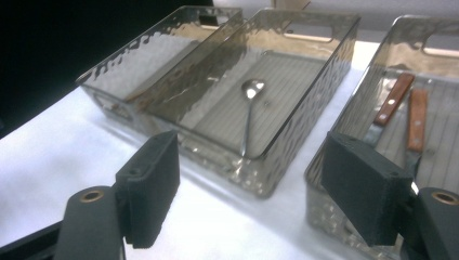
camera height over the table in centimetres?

23.7 centimetres

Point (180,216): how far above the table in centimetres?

0.0 centimetres

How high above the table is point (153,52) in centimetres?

3.3 centimetres

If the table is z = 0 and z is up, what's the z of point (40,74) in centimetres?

3.3 centimetres

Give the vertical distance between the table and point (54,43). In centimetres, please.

6.8 centimetres

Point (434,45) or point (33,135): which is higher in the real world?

Point (434,45)

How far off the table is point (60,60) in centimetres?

3.6 centimetres

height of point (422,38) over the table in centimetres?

5.1 centimetres

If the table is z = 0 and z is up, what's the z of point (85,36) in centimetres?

4.9 centimetres

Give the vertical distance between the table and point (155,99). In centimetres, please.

6.2 centimetres

